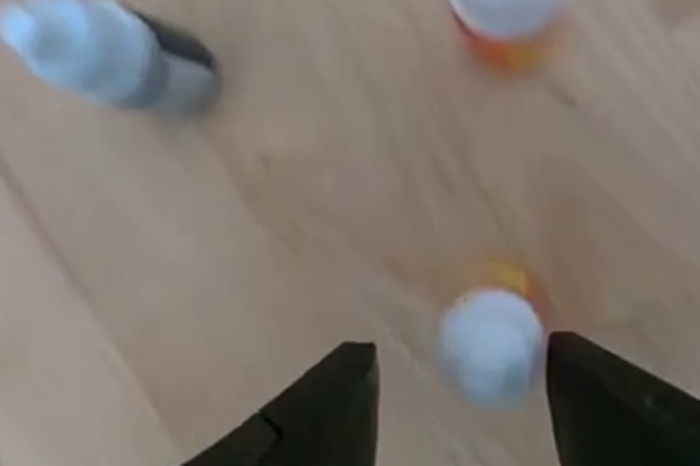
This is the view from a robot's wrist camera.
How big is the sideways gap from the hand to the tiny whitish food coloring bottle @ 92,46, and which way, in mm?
Just about 59 mm to the left.
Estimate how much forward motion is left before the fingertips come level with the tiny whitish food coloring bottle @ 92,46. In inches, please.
0.4 in or so.
